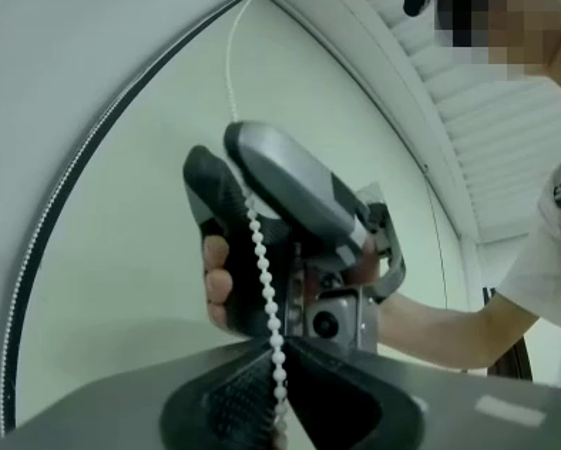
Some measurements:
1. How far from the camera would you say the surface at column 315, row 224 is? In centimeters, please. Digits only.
12
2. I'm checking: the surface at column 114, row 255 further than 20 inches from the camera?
No
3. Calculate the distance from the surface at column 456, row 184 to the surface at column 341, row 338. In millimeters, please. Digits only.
2383
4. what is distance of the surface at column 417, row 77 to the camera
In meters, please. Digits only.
1.11
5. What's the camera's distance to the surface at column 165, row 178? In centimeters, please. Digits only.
27
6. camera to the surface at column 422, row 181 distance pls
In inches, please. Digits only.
57
